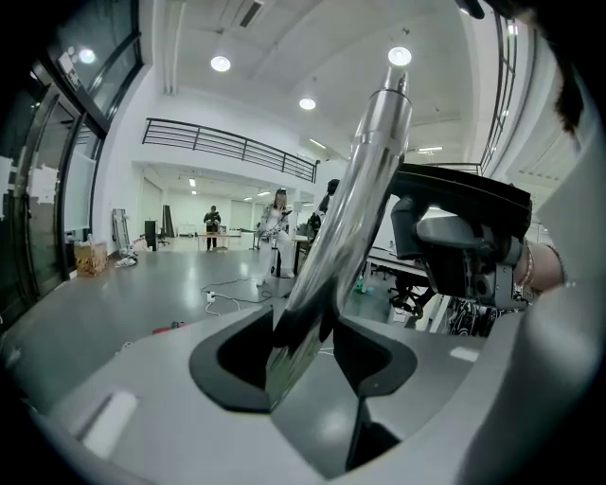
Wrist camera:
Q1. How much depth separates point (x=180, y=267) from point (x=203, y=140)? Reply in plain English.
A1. The extra depth of point (x=203, y=140) over point (x=180, y=267) is 0.89 metres.

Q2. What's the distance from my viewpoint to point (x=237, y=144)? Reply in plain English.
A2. The range from the camera to point (x=237, y=144) is 3.80 metres.

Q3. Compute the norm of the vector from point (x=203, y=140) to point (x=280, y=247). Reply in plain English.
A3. A straight line from point (x=203, y=140) to point (x=280, y=247) would be 4.00 metres long.

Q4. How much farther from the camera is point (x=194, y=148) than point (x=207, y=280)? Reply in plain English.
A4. How much farther point (x=194, y=148) is than point (x=207, y=280) from the camera: 1.06 metres.

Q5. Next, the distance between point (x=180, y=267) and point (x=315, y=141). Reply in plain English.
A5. A straight line from point (x=180, y=267) to point (x=315, y=141) would be 7.05 metres long.

